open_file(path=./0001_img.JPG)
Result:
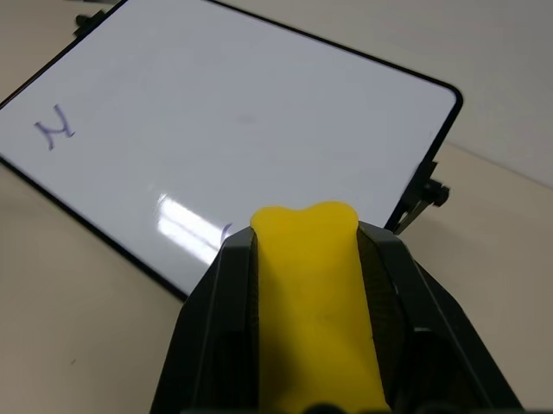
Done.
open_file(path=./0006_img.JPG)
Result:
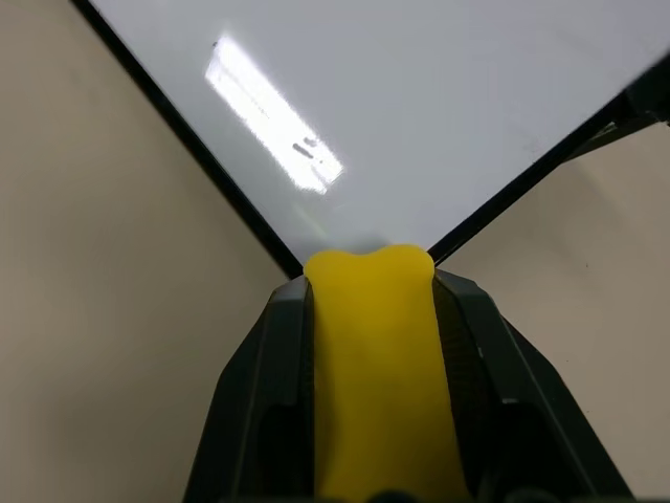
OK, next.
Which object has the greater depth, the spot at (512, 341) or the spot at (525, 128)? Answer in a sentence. Between the spot at (512, 341) and the spot at (525, 128), the one lying at greater depth is the spot at (525, 128).
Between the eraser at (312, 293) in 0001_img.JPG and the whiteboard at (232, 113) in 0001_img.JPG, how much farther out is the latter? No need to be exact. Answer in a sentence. The whiteboard at (232, 113) in 0001_img.JPG is farther from the camera than the eraser at (312, 293) in 0001_img.JPG by 15 cm.
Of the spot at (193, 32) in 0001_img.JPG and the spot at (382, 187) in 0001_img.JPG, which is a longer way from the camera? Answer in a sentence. Between the spot at (193, 32) in 0001_img.JPG and the spot at (382, 187) in 0001_img.JPG, the one lying at greater depth is the spot at (193, 32) in 0001_img.JPG.
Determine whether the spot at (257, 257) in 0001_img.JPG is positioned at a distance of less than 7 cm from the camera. No
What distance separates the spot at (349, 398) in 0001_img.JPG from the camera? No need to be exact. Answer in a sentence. The image puts the spot at (349, 398) in 0001_img.JPG at a depth of 7 cm.
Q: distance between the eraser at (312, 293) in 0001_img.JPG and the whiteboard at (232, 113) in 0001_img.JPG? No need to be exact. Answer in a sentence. The eraser at (312, 293) in 0001_img.JPG and the whiteboard at (232, 113) in 0001_img.JPG sit about 17 cm from each other.
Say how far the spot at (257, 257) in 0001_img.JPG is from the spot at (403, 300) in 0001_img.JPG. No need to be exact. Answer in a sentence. distance from the spot at (257, 257) in 0001_img.JPG to the spot at (403, 300) in 0001_img.JPG is roughly 4 cm
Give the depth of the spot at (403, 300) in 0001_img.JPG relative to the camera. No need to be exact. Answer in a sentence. The distance between the lens and the spot at (403, 300) in 0001_img.JPG is 6 cm.
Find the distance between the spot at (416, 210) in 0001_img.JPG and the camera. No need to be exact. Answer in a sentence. The camera sees the spot at (416, 210) in 0001_img.JPG at a depth of 22 cm.
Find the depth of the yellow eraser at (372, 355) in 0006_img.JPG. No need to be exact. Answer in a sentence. From where the picture was taken, the yellow eraser at (372, 355) in 0006_img.JPG is about 8 cm away.
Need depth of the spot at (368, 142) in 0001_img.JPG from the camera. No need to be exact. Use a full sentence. The distance between the camera and the spot at (368, 142) in 0001_img.JPG comes out to 21 cm.
